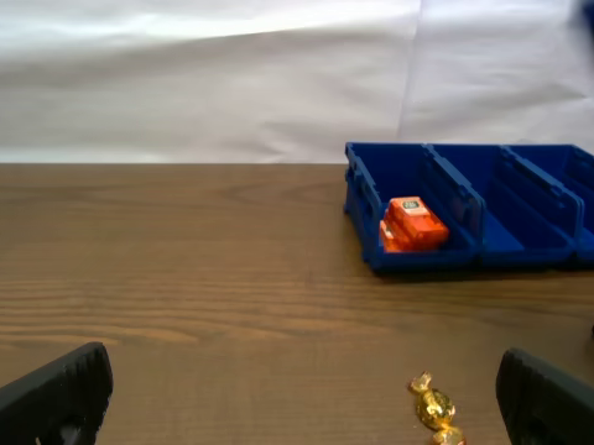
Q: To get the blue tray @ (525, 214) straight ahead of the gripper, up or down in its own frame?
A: Down
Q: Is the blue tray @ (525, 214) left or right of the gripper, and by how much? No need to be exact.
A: Right 0.23 metres
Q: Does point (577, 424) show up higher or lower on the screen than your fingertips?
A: Lower
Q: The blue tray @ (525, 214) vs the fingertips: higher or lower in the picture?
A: Higher
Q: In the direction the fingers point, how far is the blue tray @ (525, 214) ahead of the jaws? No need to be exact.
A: About 0.34 metres
